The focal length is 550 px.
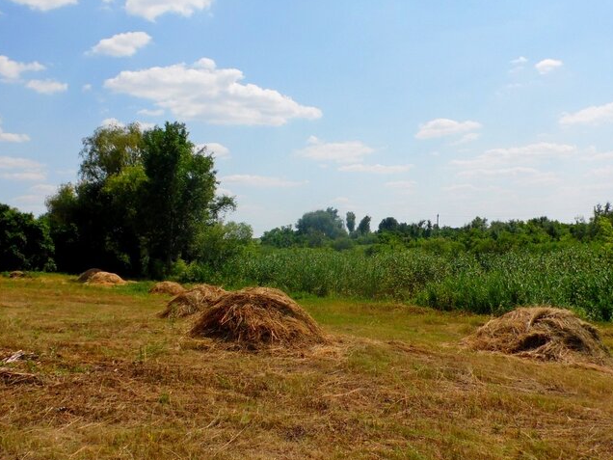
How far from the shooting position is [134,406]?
5.40 m

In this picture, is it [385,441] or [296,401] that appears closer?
[385,441]

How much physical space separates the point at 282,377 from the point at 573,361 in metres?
4.59

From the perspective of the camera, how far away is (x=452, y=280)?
1670 cm

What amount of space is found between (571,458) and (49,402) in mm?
4649

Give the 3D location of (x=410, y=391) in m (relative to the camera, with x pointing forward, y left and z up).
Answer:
(6.31, -1.13, -1.77)

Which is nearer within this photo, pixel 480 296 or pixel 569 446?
pixel 569 446

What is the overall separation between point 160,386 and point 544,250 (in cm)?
2202

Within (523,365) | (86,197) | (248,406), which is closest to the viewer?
(248,406)

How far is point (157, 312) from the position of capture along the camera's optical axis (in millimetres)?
12716

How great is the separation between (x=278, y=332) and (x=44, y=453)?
502cm

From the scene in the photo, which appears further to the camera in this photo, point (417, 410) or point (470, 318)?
point (470, 318)

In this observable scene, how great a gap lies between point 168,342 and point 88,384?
274cm

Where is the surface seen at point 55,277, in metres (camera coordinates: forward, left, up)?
(23.05, 10.69, -1.99)

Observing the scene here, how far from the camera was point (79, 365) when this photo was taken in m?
6.86

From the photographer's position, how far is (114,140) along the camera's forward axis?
105ft

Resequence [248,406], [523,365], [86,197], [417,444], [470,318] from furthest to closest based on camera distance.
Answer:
[86,197]
[470,318]
[523,365]
[248,406]
[417,444]

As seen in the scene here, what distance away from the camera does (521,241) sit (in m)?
28.6

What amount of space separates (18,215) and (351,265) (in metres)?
16.2

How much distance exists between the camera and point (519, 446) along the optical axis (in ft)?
15.5

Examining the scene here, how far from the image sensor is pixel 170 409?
535 cm

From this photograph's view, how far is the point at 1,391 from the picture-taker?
570 centimetres

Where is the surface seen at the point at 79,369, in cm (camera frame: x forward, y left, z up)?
(662, 274, -167)
